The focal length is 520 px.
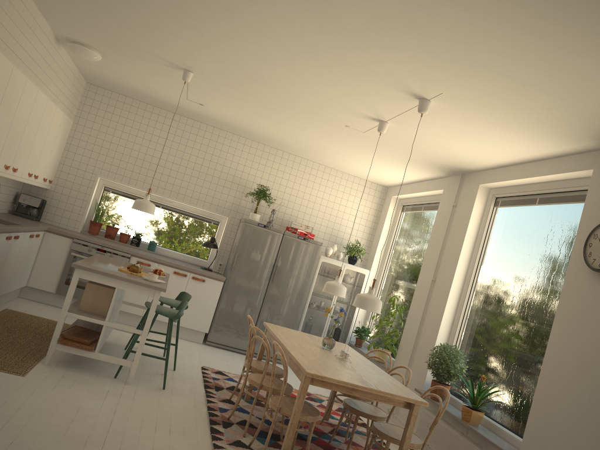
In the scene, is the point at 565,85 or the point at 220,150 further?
the point at 220,150

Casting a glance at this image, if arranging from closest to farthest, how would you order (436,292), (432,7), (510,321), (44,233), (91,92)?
(432,7) < (510,321) < (436,292) < (44,233) < (91,92)

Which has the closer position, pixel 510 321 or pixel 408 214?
pixel 510 321

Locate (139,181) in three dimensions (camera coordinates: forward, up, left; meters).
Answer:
(7.18, 0.54, 2.22)

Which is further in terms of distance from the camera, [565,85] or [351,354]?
[351,354]

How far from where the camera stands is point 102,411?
3.70 meters

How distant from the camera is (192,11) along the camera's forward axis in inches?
146

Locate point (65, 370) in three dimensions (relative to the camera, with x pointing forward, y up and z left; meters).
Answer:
(4.31, -1.23, 1.95)

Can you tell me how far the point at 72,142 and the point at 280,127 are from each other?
2914 millimetres

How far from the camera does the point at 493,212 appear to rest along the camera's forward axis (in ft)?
17.8

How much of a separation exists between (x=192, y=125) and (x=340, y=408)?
4.26 metres

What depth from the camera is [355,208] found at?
25.9 ft

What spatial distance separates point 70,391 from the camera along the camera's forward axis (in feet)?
12.8

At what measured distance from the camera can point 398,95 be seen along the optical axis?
13.5 ft

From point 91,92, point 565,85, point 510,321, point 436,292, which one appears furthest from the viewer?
point 91,92

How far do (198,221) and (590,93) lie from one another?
18.1ft

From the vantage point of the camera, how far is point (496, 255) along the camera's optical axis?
5.12 meters

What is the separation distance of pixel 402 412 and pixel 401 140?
289 centimetres

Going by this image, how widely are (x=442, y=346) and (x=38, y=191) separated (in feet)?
17.8

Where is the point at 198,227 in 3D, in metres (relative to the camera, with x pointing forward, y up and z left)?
(7.53, -0.09, 1.47)

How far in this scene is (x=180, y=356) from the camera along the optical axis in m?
5.90

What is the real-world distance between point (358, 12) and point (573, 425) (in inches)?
117

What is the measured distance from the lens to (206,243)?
713cm
